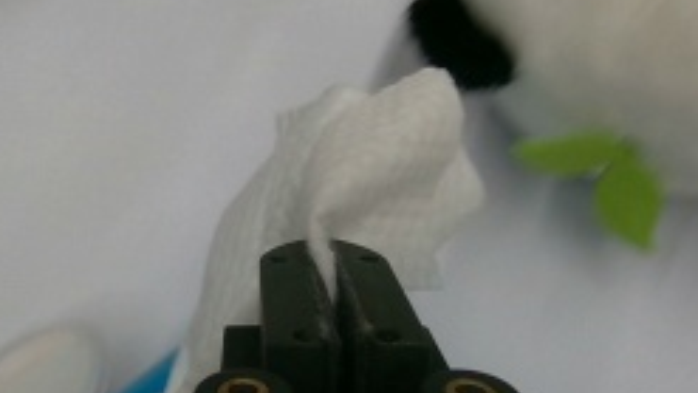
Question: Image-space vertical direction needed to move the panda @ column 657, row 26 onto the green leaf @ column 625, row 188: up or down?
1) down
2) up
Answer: 1

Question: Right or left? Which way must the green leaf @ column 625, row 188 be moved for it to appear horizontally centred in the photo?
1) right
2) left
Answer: 2

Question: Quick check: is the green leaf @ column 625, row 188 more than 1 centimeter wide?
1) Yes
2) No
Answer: 1

